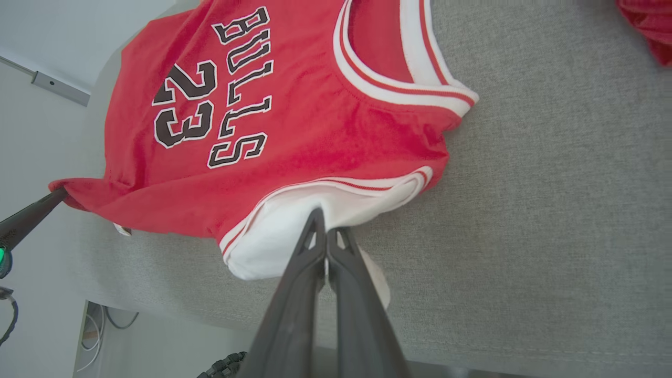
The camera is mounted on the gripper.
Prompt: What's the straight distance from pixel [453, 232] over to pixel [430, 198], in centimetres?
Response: 2.4 centimetres

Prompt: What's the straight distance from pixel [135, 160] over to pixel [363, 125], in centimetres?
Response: 26.3 centimetres

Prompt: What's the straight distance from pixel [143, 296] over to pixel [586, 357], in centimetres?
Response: 39.0 centimetres

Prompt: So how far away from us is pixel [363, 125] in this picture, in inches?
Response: 6.7 inches

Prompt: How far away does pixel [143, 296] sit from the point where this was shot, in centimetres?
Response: 29.0 centimetres

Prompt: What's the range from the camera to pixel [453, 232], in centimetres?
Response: 15.3 centimetres

